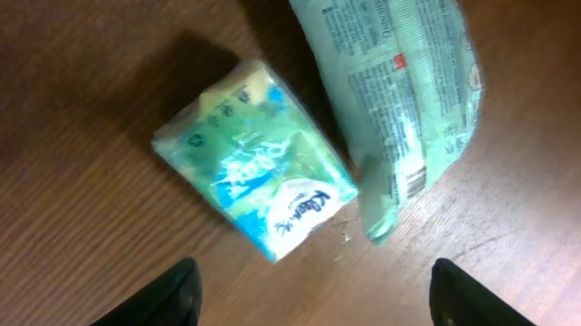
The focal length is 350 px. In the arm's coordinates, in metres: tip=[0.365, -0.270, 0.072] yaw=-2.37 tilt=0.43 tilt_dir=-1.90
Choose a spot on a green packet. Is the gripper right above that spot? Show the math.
Green packet: at (244, 145)
Where the gripper would land: (264, 212)
Error right in the picture ~ -0.007 m
Error up in the picture ~ 0.028 m
Picture right, in the arm's axes = (cos(yaw), sin(yaw)) = (cos(-2.37), sin(-2.37)) = (-0.717, -0.697)
Picture up, in the arm's axes = (-sin(yaw), cos(yaw)) = (0.697, -0.717)
Move = error right * picture right + error up * picture up = -0.007 * (-0.717, -0.697) + 0.028 * (0.697, -0.717) = (0.025, -0.015) m
Goal = tip + move = (0.365, -0.270) + (0.025, -0.015) = (0.390, -0.285) m
Distance to move = sqrt(0.025**2 + (-0.015)**2) = 0.029 m
Lined up (within 0.02 m)? 0.029 >= 0.02, so no
